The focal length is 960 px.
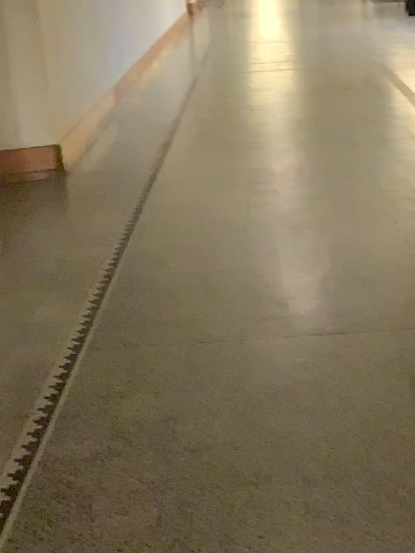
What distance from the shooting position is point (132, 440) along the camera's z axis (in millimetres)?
3104

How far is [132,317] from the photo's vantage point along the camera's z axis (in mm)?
4049

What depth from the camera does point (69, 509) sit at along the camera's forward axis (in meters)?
2.78

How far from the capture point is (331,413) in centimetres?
315

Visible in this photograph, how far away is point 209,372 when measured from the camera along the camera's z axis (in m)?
3.52

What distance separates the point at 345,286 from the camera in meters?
4.19

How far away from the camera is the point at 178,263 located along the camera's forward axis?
4.63 meters
